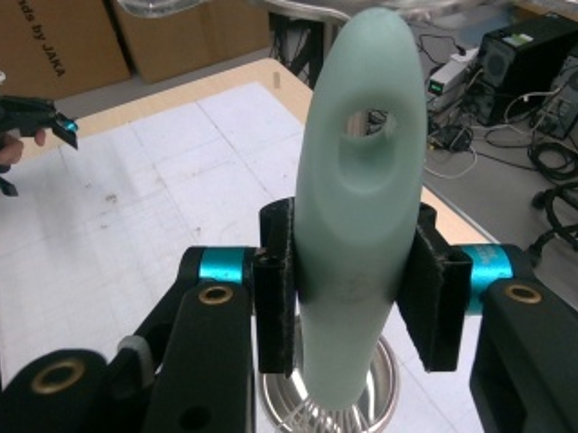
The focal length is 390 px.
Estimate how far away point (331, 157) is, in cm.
7.3
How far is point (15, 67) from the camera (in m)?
1.713
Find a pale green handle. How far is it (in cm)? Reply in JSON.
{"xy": [358, 188], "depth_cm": 7.5}
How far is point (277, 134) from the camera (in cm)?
68.1
